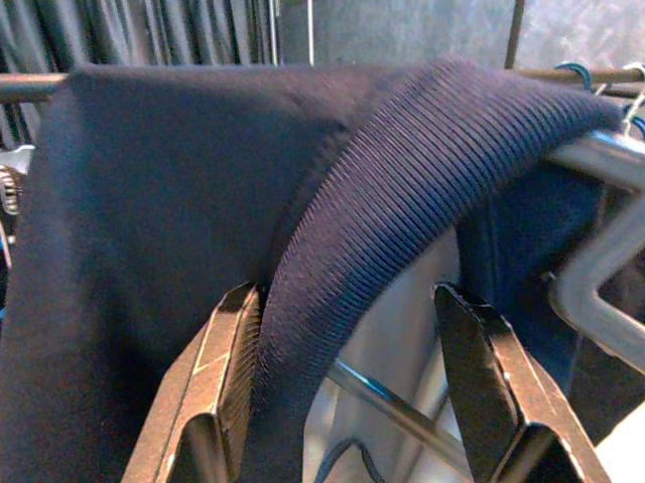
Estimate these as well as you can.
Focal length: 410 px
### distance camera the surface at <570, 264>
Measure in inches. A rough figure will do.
Roughly 4 inches.

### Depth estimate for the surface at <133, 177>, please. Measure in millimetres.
Looks like 105 millimetres.

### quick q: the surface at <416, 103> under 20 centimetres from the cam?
Yes

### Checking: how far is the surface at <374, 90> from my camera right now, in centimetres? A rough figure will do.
Roughly 9 centimetres.

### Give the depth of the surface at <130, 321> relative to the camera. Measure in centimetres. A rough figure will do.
Estimated at 11 centimetres.

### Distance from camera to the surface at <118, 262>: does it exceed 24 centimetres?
No

